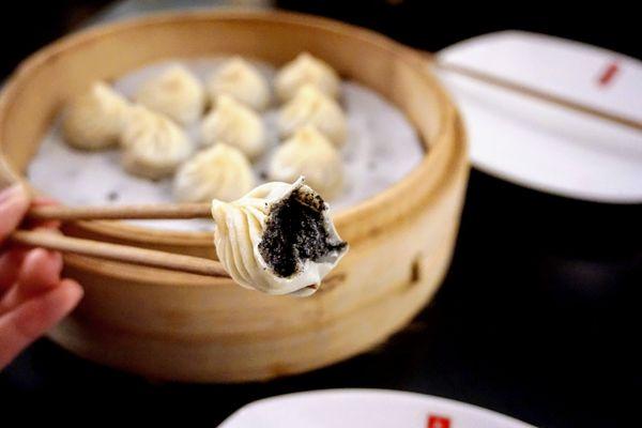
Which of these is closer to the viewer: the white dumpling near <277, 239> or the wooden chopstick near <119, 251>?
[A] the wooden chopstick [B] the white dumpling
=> B
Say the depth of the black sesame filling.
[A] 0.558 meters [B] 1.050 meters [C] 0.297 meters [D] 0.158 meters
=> C
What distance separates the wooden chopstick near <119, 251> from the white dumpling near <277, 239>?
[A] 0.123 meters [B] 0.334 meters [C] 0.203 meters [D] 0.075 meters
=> D
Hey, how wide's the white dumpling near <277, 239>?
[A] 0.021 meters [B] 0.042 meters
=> B
